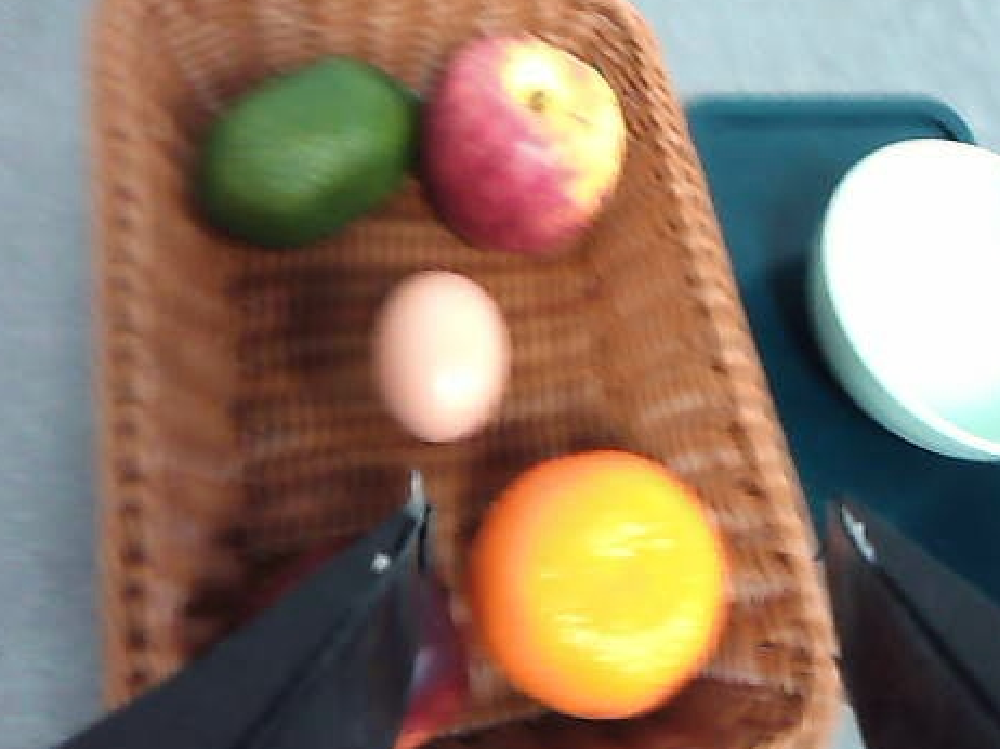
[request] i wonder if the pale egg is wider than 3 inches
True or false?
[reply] False
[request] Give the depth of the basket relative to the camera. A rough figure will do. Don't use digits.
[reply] Eleven inches
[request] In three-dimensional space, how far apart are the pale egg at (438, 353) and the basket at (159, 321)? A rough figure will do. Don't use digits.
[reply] Three inches
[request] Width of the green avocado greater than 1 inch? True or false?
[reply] True
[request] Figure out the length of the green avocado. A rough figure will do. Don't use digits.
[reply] Three inches
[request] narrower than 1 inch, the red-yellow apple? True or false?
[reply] False
